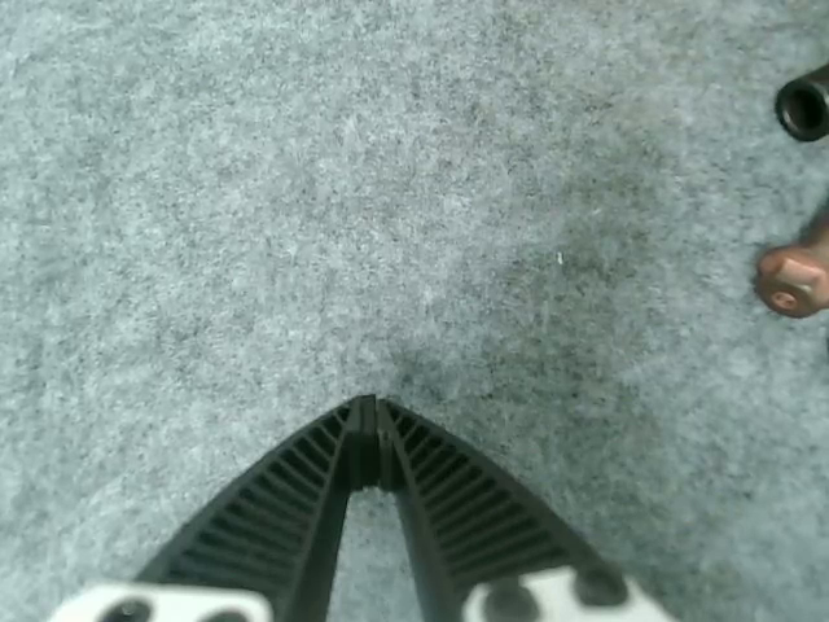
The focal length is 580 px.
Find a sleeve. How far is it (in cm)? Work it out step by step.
Position in the image: (803, 108)
Edge pixels: (801, 77), (801, 140)
Apparent size = 140 - 77 = 63 px
True size ≈ 1.7 cm
Depth = focal length · true size / apparent size = 580 · 1.7 / 63 = 15.7 cm
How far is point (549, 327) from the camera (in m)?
0.16
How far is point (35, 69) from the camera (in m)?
0.19
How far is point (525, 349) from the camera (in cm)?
15.8
